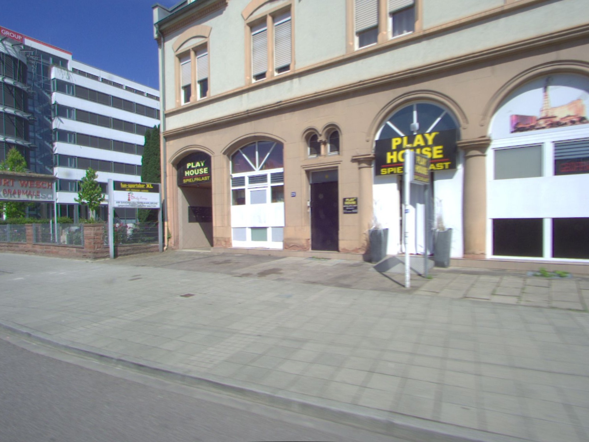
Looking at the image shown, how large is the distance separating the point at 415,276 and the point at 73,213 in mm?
52167

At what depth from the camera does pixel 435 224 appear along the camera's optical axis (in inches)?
370

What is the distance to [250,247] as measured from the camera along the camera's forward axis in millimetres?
13304

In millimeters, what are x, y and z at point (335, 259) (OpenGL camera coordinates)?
(1213, -1111, -10698)

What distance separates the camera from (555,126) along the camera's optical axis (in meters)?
7.94

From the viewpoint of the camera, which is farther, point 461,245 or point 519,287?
point 461,245

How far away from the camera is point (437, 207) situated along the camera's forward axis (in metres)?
9.37

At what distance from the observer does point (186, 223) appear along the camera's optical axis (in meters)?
16.7

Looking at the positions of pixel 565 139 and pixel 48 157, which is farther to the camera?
pixel 48 157

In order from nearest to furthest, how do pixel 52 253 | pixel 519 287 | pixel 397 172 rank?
pixel 519 287
pixel 397 172
pixel 52 253

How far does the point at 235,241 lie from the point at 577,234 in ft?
33.6

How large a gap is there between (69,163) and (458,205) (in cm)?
5348

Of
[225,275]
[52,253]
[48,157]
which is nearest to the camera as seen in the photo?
[225,275]

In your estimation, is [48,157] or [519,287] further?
[48,157]

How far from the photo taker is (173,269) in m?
10.1

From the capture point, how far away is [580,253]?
803 cm

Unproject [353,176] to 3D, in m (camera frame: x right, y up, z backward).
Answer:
(1.74, 1.26, -10.68)

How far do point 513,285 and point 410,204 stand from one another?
388cm

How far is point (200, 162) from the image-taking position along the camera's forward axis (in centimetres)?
1490

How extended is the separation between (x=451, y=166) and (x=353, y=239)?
302 cm

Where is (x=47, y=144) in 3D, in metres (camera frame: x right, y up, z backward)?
(-32.28, 9.53, -47.09)

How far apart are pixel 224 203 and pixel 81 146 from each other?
45057 millimetres

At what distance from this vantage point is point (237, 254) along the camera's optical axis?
12779 millimetres
